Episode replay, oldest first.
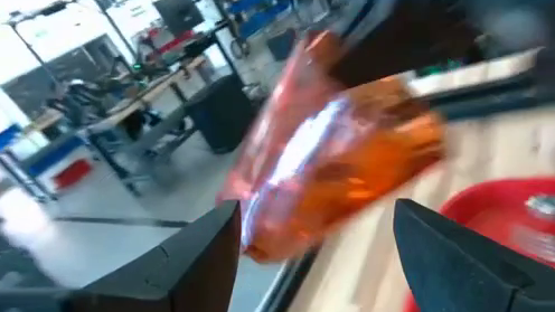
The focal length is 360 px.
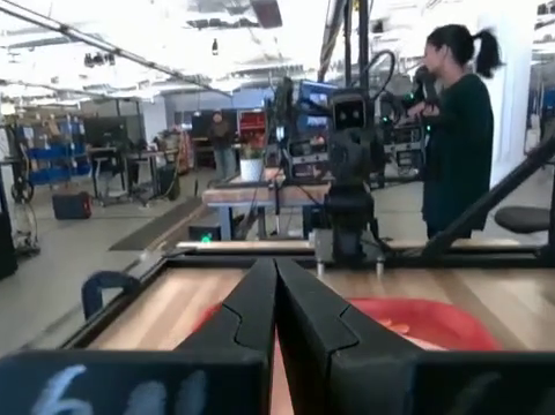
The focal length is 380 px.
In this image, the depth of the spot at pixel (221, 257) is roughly 0.77 m.
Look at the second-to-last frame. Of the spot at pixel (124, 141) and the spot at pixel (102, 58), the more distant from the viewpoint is the spot at pixel (102, 58).
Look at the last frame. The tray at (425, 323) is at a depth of 0.50 m.
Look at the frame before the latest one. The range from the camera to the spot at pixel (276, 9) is 5.01 m.
